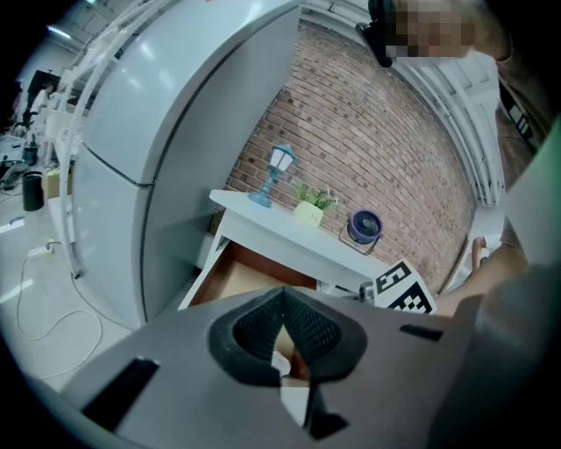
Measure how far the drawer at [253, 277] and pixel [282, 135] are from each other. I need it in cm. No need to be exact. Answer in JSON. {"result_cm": 78}
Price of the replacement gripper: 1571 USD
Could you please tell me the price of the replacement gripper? 1571 USD
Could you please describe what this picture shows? A wide-angle view from a gripper shows a white table with an open drawer and a lamp, a plant and a round purple item on top, beside a tall grey fridge and a brick-patterned wall.
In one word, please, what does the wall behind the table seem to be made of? Brick
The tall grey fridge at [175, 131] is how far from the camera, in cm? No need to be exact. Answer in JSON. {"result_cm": 22}
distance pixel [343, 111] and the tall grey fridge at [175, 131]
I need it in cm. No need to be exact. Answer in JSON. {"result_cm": 98}
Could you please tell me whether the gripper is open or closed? The gripper looks closed, with its fingertips together.
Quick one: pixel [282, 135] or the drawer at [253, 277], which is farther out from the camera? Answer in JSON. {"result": "pixel [282, 135]"}
